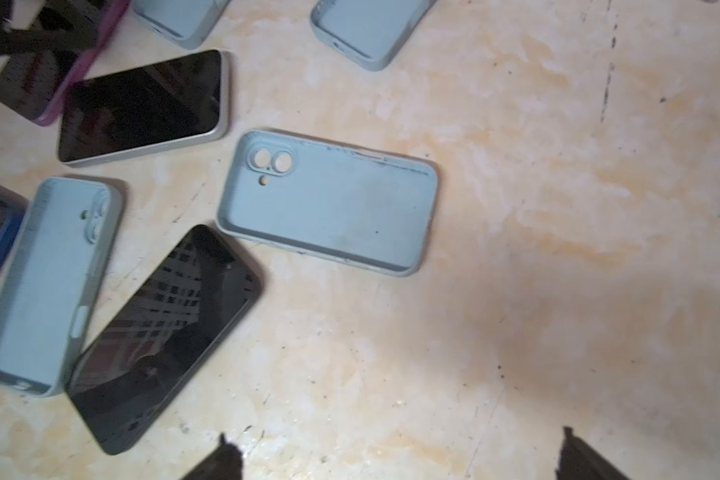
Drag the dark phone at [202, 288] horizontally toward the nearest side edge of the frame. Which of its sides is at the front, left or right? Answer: left
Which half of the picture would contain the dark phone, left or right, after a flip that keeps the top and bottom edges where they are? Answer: right
